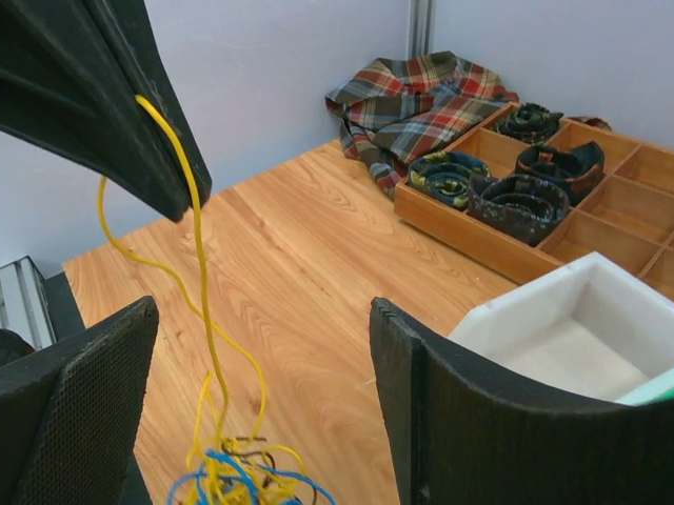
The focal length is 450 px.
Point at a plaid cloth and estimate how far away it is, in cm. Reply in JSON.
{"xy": [412, 102], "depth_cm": 68.3}
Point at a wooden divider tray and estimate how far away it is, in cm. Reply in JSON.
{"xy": [653, 218], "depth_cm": 50.9}
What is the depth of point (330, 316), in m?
0.496
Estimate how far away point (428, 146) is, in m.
0.632
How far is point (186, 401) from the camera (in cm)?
44.1
